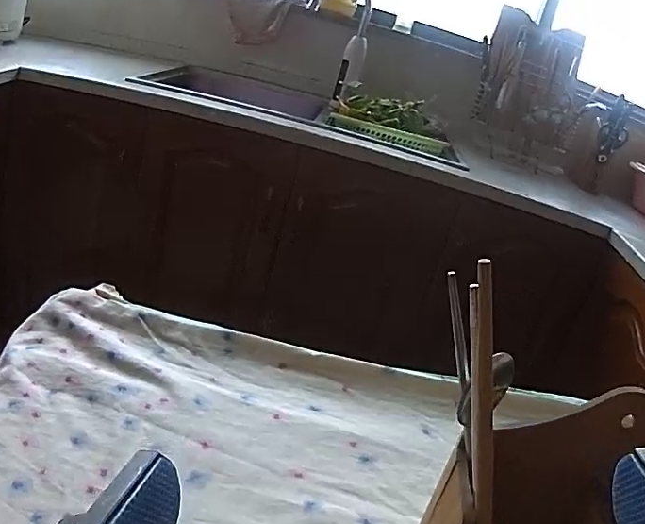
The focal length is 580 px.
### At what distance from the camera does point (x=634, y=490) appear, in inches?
3.7 inches

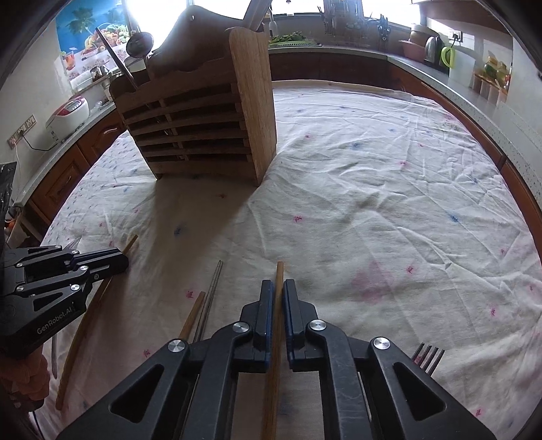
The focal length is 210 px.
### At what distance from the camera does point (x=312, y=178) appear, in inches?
7.2 inches

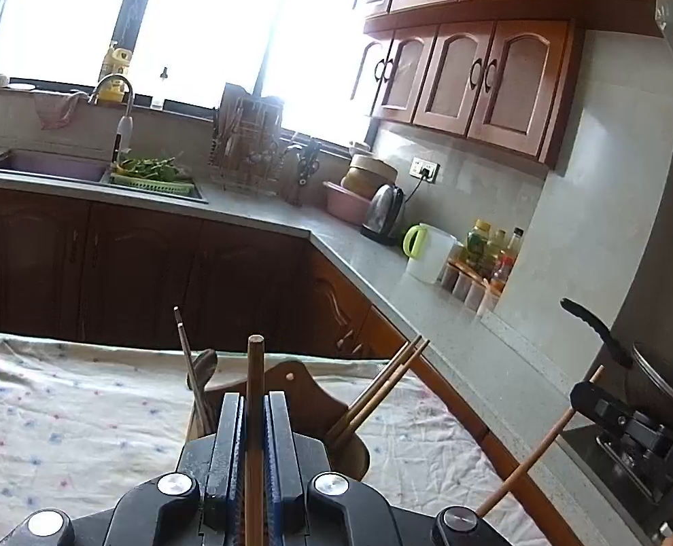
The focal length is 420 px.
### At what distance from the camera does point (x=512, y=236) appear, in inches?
51.4 inches

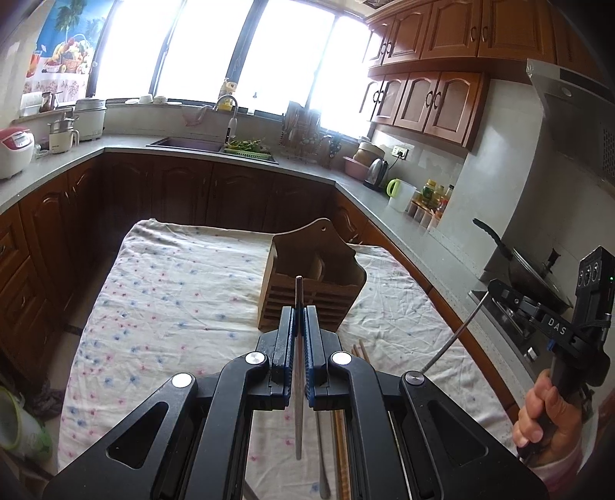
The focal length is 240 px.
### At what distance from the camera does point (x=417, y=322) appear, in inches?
19.8 inches

